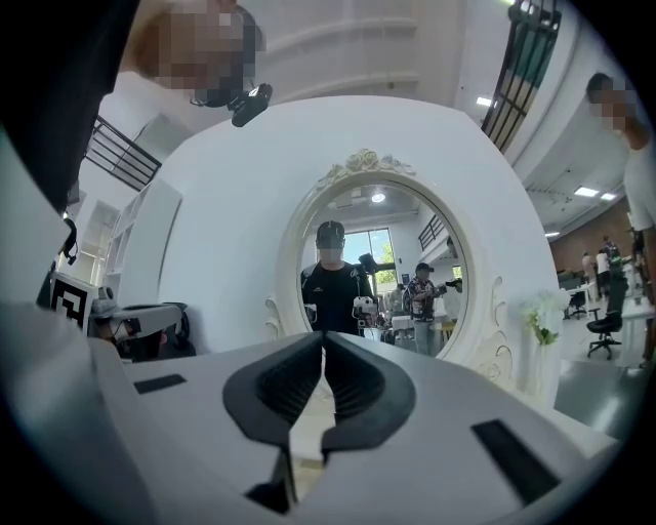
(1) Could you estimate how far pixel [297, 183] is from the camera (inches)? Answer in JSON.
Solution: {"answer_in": 22}
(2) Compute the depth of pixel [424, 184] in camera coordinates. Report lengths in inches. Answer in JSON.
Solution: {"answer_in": 15}
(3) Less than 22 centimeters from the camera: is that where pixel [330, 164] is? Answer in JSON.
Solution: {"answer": false}
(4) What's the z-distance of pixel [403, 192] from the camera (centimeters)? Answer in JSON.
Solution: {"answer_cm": 44}
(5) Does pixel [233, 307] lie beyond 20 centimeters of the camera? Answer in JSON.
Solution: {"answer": true}
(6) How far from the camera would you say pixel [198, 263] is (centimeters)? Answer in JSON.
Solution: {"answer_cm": 59}
